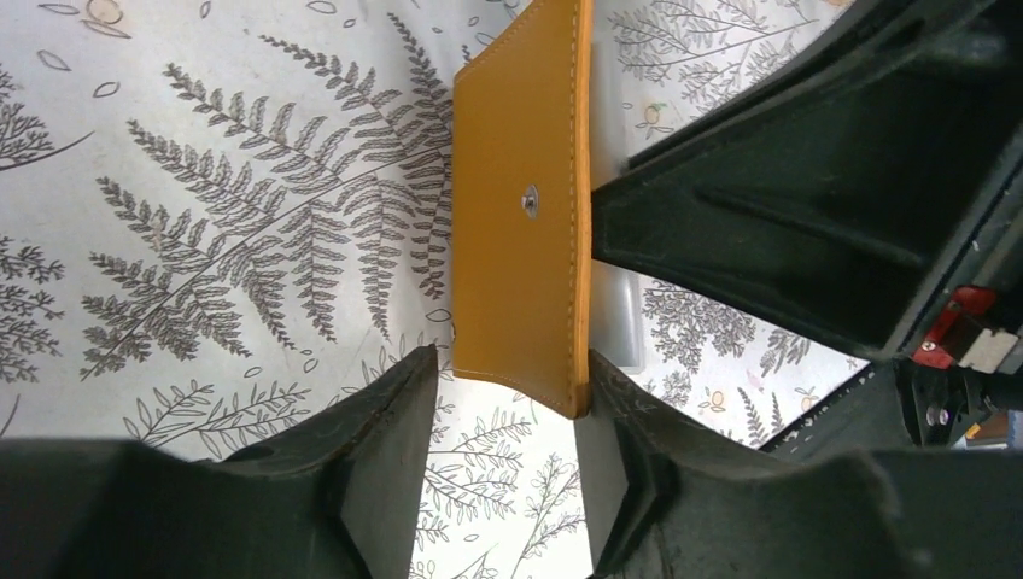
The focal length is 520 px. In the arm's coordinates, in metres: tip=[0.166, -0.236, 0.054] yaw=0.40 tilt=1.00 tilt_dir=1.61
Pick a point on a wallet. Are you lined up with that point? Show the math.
Wallet: pixel (520, 214)
Spot straight below the gripper: (506, 360)
Error right in the image ~ 0.000 m
Error up in the image ~ 0.040 m
Image right, in the arm's axes = (cos(yaw), sin(yaw)) = (cos(0.40), sin(0.40)) = (0.921, 0.389)
Image up, in the arm's axes = (-sin(yaw), cos(yaw)) = (-0.389, 0.921)
Move = error right * image right + error up * image up = 0.000 * (0.921, 0.389) + 0.040 * (-0.389, 0.921) = (-0.016, 0.037) m
Goal = tip + move = (0.166, -0.236) + (-0.016, 0.037) = (0.150, -0.199) m
Distance to move = sqrt((-0.016)**2 + 0.037**2) = 0.040 m
Lined up (within 0.02 m)? 0.040 >= 0.02, so no
